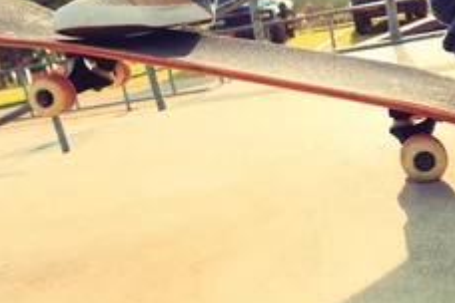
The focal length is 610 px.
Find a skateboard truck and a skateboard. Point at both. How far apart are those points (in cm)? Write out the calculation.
Skateboard truck: at (74, 82), depth: about 74.2 cm
Skateboard: at (248, 64), depth: about 68.7 cm
Difference across the image: about 21.8 cm
Depth difference = 74.2 - 68.7 = 5.5 cm
Total distance = sqrt(difference across the image^2 + depth difference^2) = sqrt(21.8^2 + 5.5^2) = 22.5 cm
